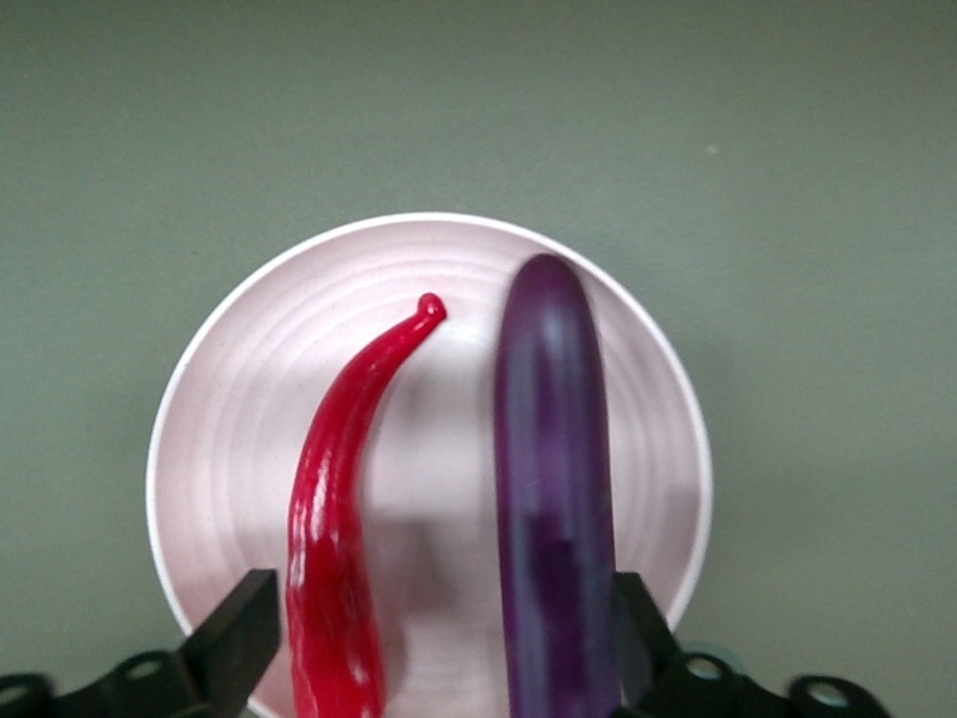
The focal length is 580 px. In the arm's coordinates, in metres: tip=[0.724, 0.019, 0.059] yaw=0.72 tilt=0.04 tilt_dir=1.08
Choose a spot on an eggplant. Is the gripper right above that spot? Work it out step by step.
Eggplant: at (554, 467)
Where the gripper would land: (450, 515)
Offset right in the picture ~ 0.032 m
Offset up in the picture ~ 0.030 m
Picture right, in the arm's axes = (cos(yaw), sin(yaw)) = (cos(0.72), sin(0.72)) = (0.752, 0.659)
Picture up, in the arm's axes = (-sin(yaw), cos(yaw)) = (-0.659, 0.752)
Move = offset right * picture right + offset up * picture up = 0.032 * (0.752, 0.659) + 0.030 * (-0.659, 0.752) = (0.004, 0.044) m
Goal = tip + move = (0.724, 0.019) + (0.004, 0.044) = (0.728, 0.063) m
Length of the move = sqrt(0.004**2 + 0.044**2) = 0.044 m
Lined up (within 0.02 m)? 0.044 >= 0.02, so no
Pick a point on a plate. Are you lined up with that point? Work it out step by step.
Plate: at (254, 374)
Where the gripper would land: (450, 515)
Offset right in the picture ~ -0.070 m
Offset up in the picture ~ 0.056 m
Picture right, in the arm's axes = (cos(yaw), sin(yaw)) = (cos(0.72), sin(0.72)) = (0.752, 0.659)
Picture up, in the arm's axes = (-sin(yaw), cos(yaw)) = (-0.659, 0.752)
Move = offset right * picture right + offset up * picture up = -0.070 * (0.752, 0.659) + 0.056 * (-0.659, 0.752) = (-0.090, -0.004) m
Goal = tip + move = (0.724, 0.019) + (-0.090, -0.004) = (0.634, 0.015) m
Length of the move = sqrt((-0.090)**2 + (-0.004)**2) = 0.090 m
Lined up (within 0.02 m)? 0.090 >= 0.02, so no
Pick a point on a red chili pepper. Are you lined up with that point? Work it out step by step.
Red chili pepper: at (334, 636)
Where the gripper would land: (450, 515)
Offset right in the picture ~ -0.040 m
Offset up in the picture ~ -0.030 m
Picture right, in the arm's axes = (cos(yaw), sin(yaw)) = (cos(0.72), sin(0.72)) = (0.752, 0.659)
Picture up, in the arm's axes = (-sin(yaw), cos(yaw)) = (-0.659, 0.752)
Move = offset right * picture right + offset up * picture up = -0.040 * (0.752, 0.659) + (-0.030) * (-0.659, 0.752) = (-0.010, -0.049) m
Goal = tip + move = (0.724, 0.019) + (-0.010, -0.049) = (0.714, -0.030) m
Length of the move = sqrt((-0.010)**2 + (-0.049)**2) = 0.050 m
Lined up (within 0.02 m)? 0.050 >= 0.02, so no
